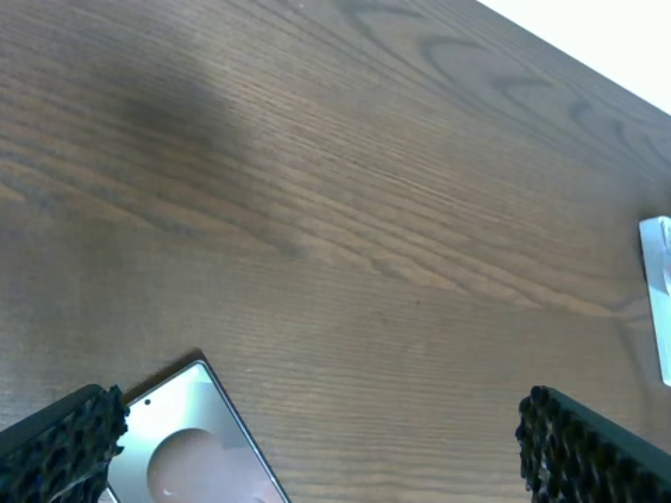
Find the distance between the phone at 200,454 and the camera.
~0.275 metres
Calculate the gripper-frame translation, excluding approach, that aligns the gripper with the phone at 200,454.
0.074 metres to the left, 0.160 metres down
